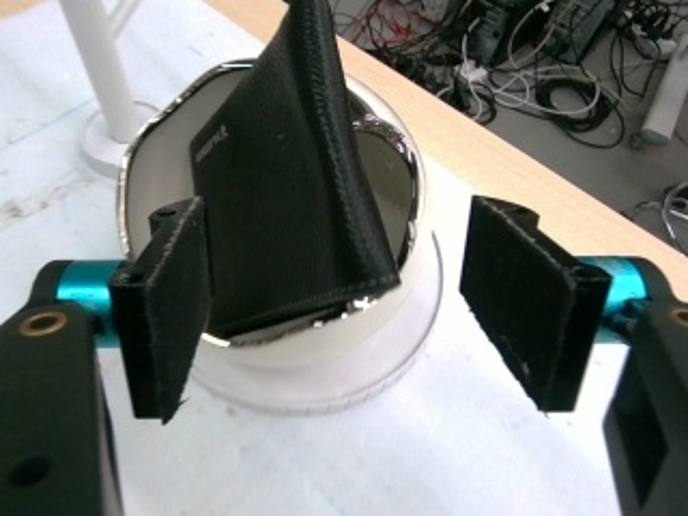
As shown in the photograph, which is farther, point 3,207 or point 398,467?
point 3,207

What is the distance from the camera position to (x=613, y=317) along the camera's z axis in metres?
0.085

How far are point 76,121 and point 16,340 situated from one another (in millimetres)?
304

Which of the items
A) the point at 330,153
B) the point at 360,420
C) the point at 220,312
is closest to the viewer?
the point at 330,153

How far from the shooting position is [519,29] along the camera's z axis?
137.5 centimetres

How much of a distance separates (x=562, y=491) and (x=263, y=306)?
0.568 feet

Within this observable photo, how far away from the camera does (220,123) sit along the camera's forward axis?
0.196 metres

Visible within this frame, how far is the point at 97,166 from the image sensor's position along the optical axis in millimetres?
285

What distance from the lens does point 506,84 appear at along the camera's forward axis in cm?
141.6

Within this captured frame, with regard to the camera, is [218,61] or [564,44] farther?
[564,44]

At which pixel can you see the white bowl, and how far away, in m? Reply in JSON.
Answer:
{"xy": [383, 355], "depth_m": 0.239}

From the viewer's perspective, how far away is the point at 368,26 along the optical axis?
151.7cm

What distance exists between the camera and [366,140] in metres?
0.183

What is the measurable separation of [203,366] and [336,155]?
0.136m

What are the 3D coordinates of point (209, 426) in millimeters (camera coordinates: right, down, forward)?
(-65, 81, 220)

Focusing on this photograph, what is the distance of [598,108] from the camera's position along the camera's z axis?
141.7 centimetres

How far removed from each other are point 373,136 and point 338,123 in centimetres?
4.3

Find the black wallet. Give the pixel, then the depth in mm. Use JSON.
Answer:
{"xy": [297, 183], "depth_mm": 153}

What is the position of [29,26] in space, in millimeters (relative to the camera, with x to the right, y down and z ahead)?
(-257, -189, 357)
